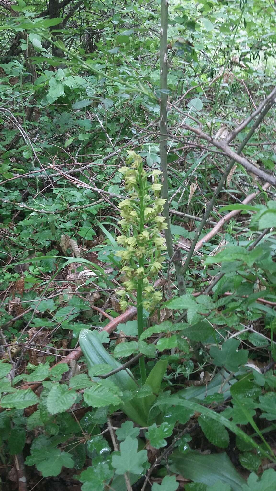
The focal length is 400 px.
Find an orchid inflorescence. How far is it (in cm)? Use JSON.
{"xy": [141, 233], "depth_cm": 57.5}
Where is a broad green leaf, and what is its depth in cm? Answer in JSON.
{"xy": [213, 417], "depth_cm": 50.5}
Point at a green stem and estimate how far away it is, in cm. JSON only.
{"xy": [140, 281], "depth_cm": 58.1}
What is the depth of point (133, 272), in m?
0.578
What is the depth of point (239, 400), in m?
0.522
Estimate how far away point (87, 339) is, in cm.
64.5
